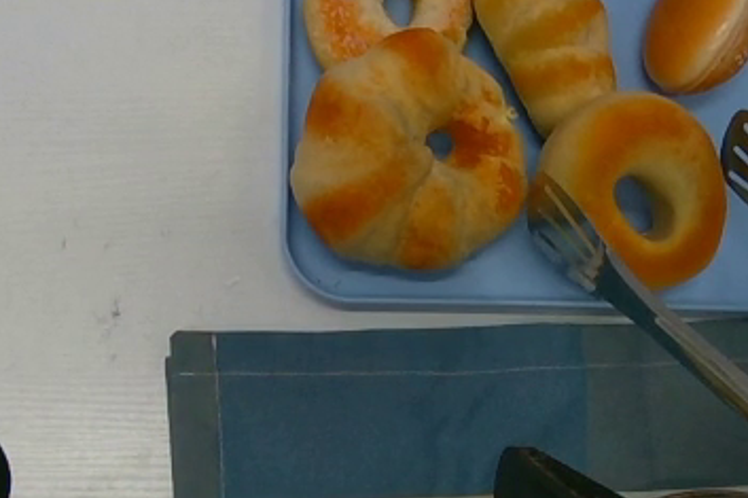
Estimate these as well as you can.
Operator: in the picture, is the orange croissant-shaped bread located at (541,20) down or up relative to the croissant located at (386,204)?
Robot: Up.
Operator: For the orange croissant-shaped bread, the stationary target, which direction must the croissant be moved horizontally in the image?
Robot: Right.
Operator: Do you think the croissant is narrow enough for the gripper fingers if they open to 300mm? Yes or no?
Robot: Yes.
